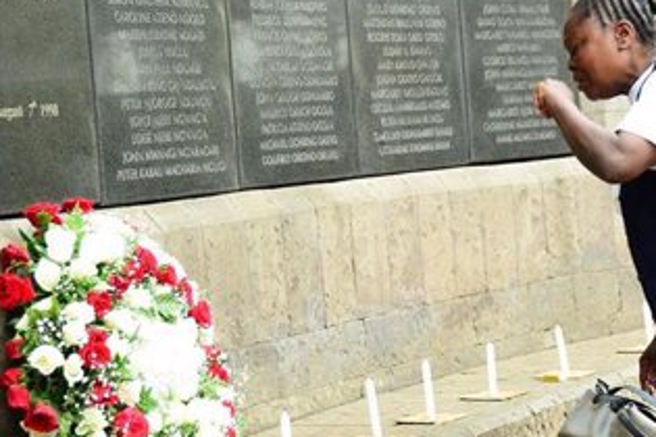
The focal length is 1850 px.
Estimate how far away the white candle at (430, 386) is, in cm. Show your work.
Opposite edges: (425, 359), (432, 422)
Real span ≈ 23.7 cm
Apparent span = √((432 - 425)² + (422 - 359)²) = 63 px
Depth = focal length × real span / apparent span = 1850 × 23.7 / 63 = 696.0 cm
